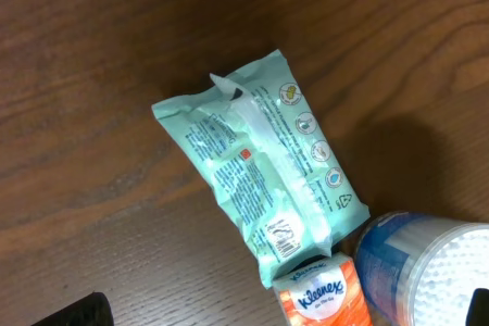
If the mint wipes pack at (241, 126) and the orange Kleenex pack at (320, 289) were accidentally swapped, on which side of the mint wipes pack at (241, 126) would the orange Kleenex pack at (320, 289) then be, left or right?

Left.

If this photo were mirrored by mistake, on which side of the orange Kleenex pack at (320, 289) would the mint wipes pack at (241, 126) appear, left or right?

Right.

If this picture were rotated 90 degrees clockwise, which of the barcode or the orange Kleenex pack at (320, 289) would be further left?

The orange Kleenex pack.

